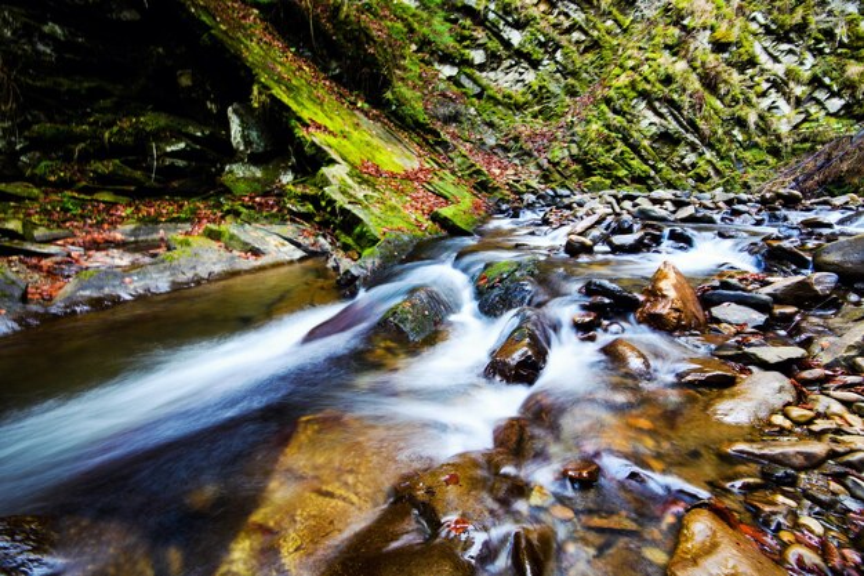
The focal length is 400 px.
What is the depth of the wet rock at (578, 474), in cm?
241.4
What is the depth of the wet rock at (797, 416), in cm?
268.2
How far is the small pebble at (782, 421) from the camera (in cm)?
268.6
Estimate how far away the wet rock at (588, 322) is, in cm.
443.4
